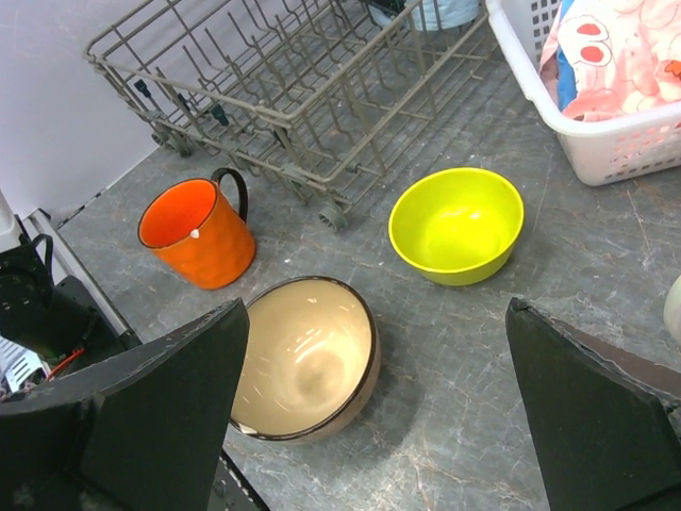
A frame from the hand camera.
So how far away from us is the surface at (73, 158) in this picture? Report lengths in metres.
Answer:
The distance between the lens and the surface at (73, 158) is 0.745 meters.
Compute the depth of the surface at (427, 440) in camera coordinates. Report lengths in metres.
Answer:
Seen from the camera, the surface at (427, 440) lies at a depth of 0.334 meters.
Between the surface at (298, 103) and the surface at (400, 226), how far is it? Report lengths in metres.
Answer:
The estimated distance from the surface at (298, 103) to the surface at (400, 226) is 0.332 meters.
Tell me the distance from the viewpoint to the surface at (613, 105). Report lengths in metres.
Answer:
The camera sees the surface at (613, 105) at a depth of 0.400 meters.
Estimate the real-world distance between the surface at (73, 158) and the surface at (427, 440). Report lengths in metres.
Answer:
Straight-line distance, the surface at (73, 158) to the surface at (427, 440): 0.690 meters.
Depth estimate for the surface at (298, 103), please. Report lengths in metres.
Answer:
The camera sees the surface at (298, 103) at a depth of 0.658 meters.
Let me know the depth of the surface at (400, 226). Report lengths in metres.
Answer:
The camera is separated from the surface at (400, 226) by 0.409 meters.
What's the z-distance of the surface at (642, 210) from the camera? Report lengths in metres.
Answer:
The scene depth at the surface at (642, 210) is 0.375 meters.
